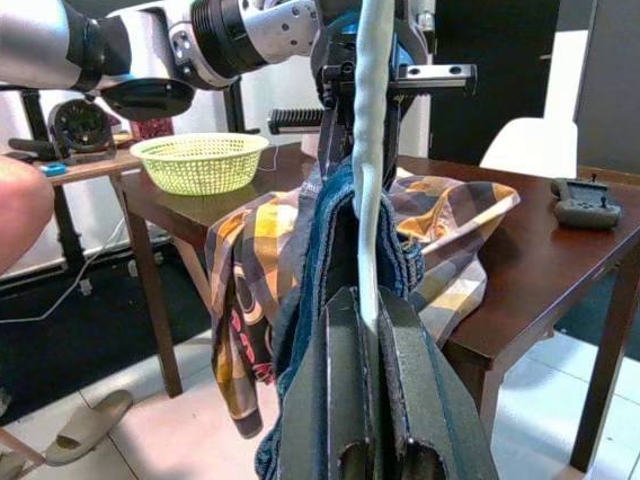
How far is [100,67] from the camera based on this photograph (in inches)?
13.15

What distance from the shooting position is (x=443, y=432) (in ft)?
0.214

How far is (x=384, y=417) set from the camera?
7.0 centimetres

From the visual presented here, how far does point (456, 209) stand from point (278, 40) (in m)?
0.415

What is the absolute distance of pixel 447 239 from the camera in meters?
0.585

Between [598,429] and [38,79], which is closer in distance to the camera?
[38,79]

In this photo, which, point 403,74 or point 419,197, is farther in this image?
point 419,197

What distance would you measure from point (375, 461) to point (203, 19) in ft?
1.134

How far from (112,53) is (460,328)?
413 mm

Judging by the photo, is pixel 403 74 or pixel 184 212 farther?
pixel 184 212

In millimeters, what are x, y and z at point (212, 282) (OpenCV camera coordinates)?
(-182, 72, 777)

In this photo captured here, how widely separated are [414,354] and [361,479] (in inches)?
0.85

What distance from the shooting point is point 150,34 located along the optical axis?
1.115ft

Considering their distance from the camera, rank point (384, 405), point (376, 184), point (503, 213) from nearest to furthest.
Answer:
1. point (384, 405)
2. point (376, 184)
3. point (503, 213)

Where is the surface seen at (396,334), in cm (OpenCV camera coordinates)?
(1.3, 1.7, 8.0)

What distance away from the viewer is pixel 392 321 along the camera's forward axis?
0.084 meters

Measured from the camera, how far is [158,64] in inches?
13.54

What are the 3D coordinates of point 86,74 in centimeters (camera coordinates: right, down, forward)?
(-17.0, -12.0, 33.3)

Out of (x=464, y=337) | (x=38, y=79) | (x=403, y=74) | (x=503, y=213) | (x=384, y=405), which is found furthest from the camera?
(x=503, y=213)

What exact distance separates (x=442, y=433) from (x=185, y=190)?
91.7 cm

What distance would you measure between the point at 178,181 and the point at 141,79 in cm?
58.6

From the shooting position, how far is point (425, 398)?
69 millimetres

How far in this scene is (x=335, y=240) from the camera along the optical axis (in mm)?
117
